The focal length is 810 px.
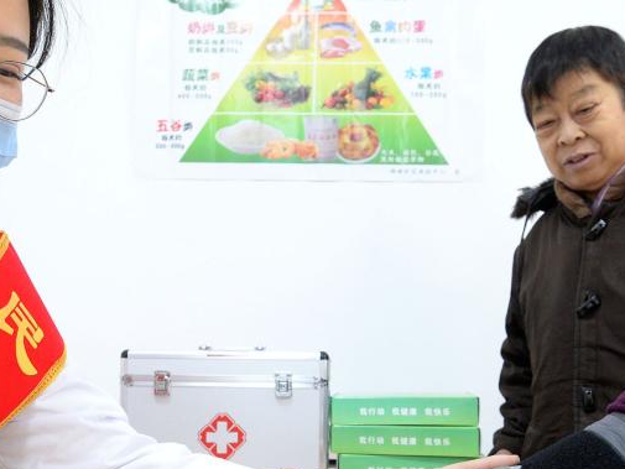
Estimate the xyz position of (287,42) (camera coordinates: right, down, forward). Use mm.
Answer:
(-67, -510, 2277)

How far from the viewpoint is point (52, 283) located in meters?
2.21

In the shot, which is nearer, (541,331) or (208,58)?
(541,331)

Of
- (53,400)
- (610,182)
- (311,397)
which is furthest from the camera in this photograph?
(311,397)

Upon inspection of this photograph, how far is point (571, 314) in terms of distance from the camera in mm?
1598

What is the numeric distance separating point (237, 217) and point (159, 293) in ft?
0.97

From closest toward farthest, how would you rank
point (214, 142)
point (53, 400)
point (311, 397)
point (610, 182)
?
1. point (53, 400)
2. point (610, 182)
3. point (311, 397)
4. point (214, 142)

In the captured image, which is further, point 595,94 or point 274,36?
point 274,36

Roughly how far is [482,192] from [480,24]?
0.46 m

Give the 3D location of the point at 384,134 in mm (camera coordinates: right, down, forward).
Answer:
(193, -262, 2228)

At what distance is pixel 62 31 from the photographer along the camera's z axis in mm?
2248

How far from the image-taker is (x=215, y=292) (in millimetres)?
2191

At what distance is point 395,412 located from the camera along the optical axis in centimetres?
182

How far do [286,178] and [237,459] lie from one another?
2.51ft

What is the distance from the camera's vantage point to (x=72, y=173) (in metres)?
2.25

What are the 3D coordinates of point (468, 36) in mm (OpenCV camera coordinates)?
(421, -525, 2266)

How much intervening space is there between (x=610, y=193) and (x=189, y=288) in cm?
111

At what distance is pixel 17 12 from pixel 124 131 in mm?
1367

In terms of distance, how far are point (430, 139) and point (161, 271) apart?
0.81 metres

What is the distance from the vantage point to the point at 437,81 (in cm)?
225

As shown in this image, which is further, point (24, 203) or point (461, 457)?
point (24, 203)

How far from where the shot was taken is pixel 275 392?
190cm

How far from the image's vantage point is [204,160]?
2.24m
